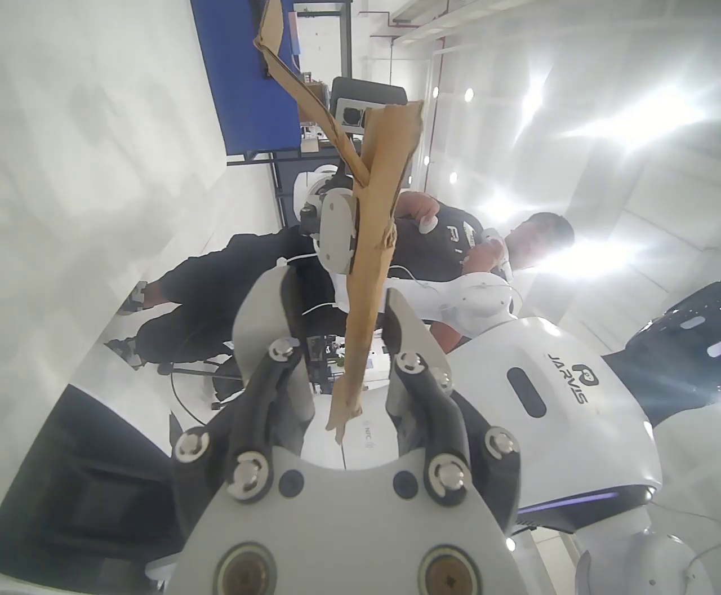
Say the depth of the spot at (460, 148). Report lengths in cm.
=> 598.1 centimeters
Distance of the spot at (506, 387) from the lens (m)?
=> 0.368 meters
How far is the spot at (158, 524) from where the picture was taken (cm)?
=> 55.1 centimeters
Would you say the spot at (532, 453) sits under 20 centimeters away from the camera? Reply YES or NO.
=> NO
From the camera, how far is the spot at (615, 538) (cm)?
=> 28.8 centimeters
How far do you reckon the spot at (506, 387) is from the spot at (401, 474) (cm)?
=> 37.8 centimeters
